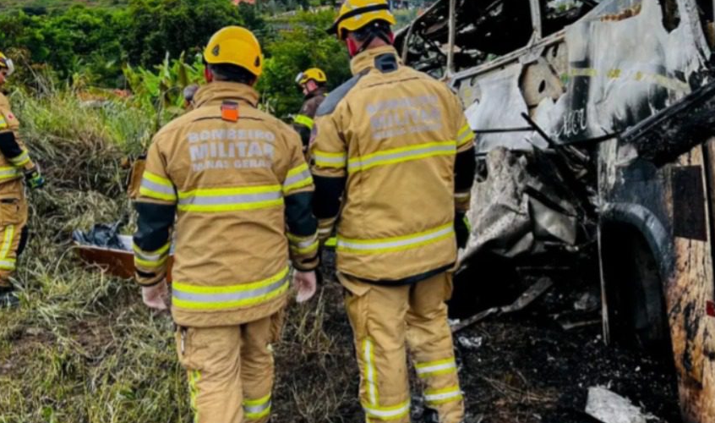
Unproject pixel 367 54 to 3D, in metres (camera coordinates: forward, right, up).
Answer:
(2.50, 0.04, 0.63)

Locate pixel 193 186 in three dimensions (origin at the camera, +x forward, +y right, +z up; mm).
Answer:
(2219, -577, 88)

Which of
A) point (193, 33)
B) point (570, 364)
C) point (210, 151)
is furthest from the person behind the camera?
point (193, 33)

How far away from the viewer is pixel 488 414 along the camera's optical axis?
2.82 m

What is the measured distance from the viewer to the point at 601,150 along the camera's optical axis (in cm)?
287

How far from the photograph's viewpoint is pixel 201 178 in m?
2.20

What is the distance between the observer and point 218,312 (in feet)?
7.38

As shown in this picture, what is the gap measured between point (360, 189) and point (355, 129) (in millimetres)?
237

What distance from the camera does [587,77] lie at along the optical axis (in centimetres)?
293

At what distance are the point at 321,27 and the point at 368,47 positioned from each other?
26.9 meters

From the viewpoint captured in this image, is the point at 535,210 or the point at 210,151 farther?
the point at 535,210

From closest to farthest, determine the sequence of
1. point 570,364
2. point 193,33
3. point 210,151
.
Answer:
point 210,151, point 570,364, point 193,33

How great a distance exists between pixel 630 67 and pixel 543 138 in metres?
0.96

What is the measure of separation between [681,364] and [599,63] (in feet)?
4.48

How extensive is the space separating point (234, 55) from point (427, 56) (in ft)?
17.2

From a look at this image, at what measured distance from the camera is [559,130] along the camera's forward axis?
321cm

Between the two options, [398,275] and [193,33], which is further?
[193,33]

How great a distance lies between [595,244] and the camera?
331 centimetres

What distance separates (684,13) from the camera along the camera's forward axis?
6.99 feet

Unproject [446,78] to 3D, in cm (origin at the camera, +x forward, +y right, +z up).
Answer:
(549, 79, 119)

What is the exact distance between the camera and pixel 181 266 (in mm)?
2288

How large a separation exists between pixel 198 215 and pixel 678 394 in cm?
214
